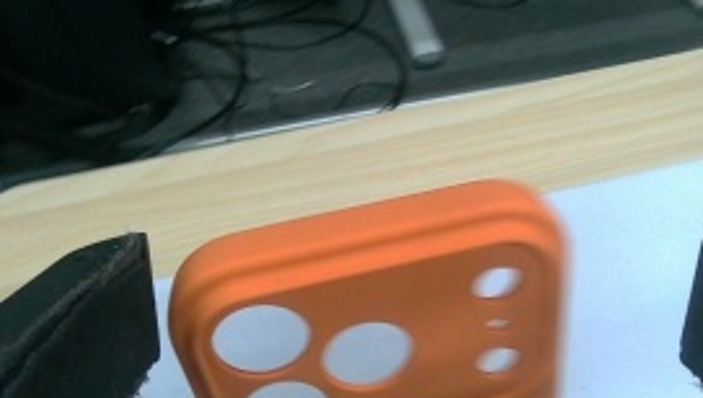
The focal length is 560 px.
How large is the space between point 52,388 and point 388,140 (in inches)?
11.35

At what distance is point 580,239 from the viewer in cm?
26.3

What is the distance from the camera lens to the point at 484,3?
1.491 m

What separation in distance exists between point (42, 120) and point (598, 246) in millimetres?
1249

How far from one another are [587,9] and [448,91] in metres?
0.469

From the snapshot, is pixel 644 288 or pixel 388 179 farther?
pixel 388 179

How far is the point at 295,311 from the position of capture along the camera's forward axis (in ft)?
0.318

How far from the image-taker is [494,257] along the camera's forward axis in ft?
0.320

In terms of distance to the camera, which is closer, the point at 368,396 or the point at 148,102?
the point at 368,396

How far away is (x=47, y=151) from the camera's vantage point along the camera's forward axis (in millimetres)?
1222

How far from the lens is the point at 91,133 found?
1291 mm

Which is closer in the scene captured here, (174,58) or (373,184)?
(373,184)

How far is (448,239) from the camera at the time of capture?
96 millimetres

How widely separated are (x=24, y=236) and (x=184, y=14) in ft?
4.566

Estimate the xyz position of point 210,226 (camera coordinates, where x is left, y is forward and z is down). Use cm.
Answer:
(7.8, 31.4, 1.5)

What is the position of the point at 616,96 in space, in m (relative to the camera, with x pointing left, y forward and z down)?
(-0.165, 0.344, -0.063)

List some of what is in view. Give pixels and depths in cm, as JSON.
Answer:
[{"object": "orange phone case", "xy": [378, 350], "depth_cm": 23.6}]

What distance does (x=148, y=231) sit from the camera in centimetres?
31.5
